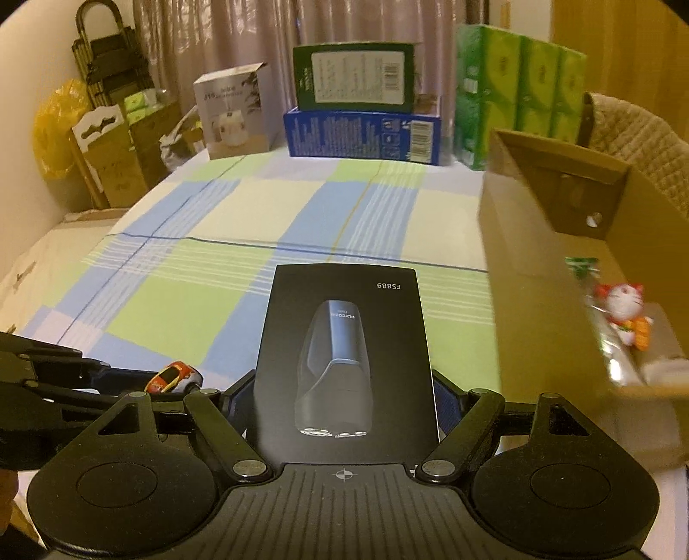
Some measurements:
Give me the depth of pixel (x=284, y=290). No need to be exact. 6in
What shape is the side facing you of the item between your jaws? Roughly rectangular
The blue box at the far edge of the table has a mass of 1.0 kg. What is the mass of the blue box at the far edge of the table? The blue box has a mass of 1.0 kg.
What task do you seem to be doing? I seem to be moving a black product box, perhaps to or from the open cardboard box.
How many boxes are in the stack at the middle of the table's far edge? Two boxes
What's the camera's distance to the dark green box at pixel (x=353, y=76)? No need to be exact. 17in
